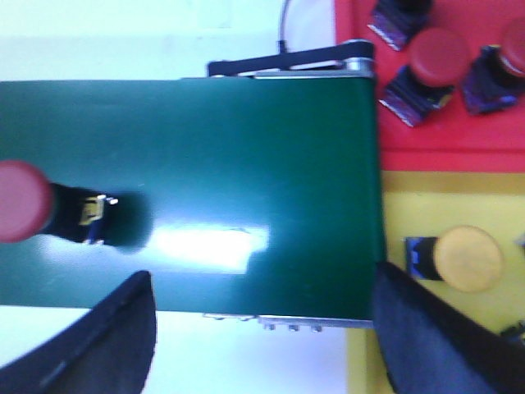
### side-to-side offset of the red plastic tray at (454, 141) from fingertips
15.1 centimetres right.

